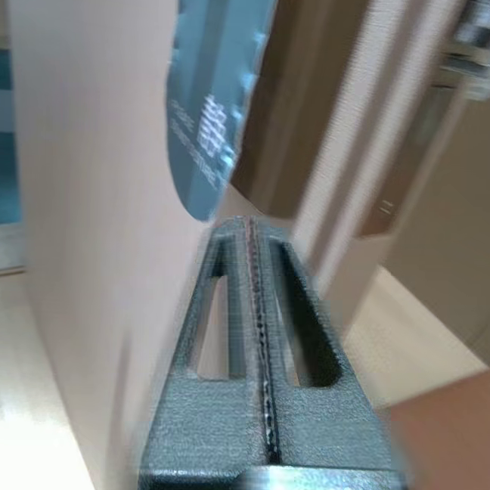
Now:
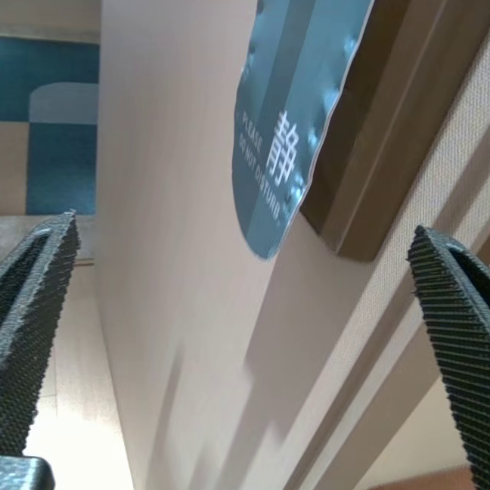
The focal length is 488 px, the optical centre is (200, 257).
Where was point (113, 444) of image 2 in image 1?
[65, 445]
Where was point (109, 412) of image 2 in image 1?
[58, 414]
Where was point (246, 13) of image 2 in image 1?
[167, 13]
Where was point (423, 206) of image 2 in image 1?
[329, 164]
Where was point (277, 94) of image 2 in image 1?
[202, 81]
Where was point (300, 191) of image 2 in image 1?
[231, 159]
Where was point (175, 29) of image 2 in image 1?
[92, 30]
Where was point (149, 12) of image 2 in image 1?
[63, 14]
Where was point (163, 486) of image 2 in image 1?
[123, 471]
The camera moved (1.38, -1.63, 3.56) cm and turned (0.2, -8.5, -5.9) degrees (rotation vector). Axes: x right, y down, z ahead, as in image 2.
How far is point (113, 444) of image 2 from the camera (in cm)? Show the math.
Same point in image 1: (65, 445)
Lens distortion: small
Corrected for the turn = (65, 445) rotated by (-0.2, 8.5, 5.9) degrees = (122, 430)
Disparity in y = 430 - 444 = -14 px
Pixels from centre = 430 - 257 = 173 px
Depth = (focal length * move down - pixels from centre * move ahead) / disparity = (488 * (-1.63) - 173 * 3.56) / (-14) = (-795.44 - 615.88) / (-14) = -1411.32 / (-14) = 100.8 cm
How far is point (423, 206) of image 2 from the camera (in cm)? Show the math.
Same point in image 1: (329, 164)
Lens distortion: small
Corrected for the turn = (329, 164) rotated by (-0.2, 8.5, 5.9) degrees = (420, 179)
Disparity in y = 179 - 206 = -27 px
Pixels from centre = 179 - 257 = -78 px
Depth = (focal length * move down - pixels from centre * move ahead) / disparity = (488 * (-1.63) - (-78) * 3.56) / (-27) = (-795.44 - (-277.68)) / (-27) = -517.76 / (-27) = 19.2 cm
